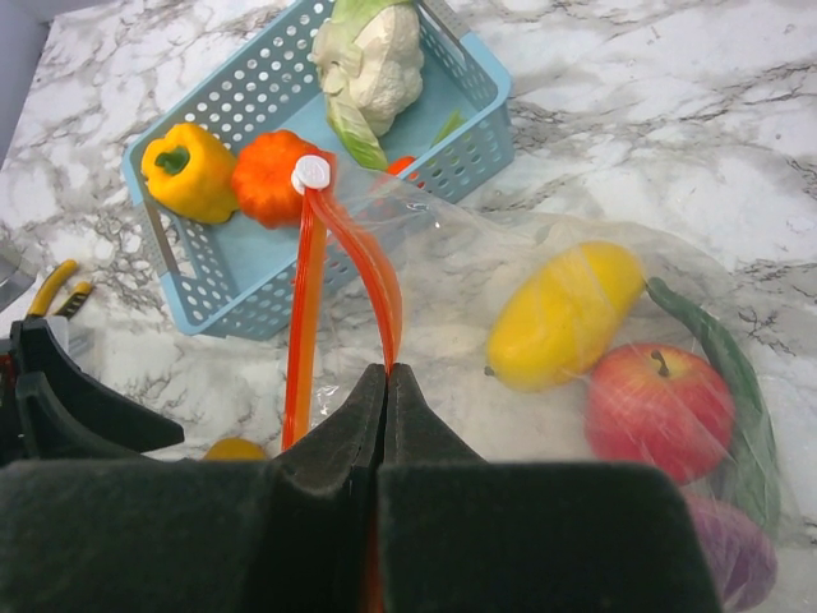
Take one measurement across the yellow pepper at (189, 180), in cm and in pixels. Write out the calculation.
Real size ~ 7.2 cm
Opposite edges: (165, 205), (223, 146)
Apparent size = sqrt((223 - 165)**2 + (205 - 146)**2) = 83 px
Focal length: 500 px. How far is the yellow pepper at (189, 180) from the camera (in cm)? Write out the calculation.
Distance = focal length * real size / apparent size = 500 * 7.2 / 83 = 43.4 cm
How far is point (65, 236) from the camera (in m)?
0.584
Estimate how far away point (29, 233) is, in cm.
61.0
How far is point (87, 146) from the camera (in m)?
0.611
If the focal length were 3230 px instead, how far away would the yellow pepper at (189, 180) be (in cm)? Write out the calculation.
Distance = focal length * real size / apparent size = 3230 * 7.2 / 83 = 280.2 cm
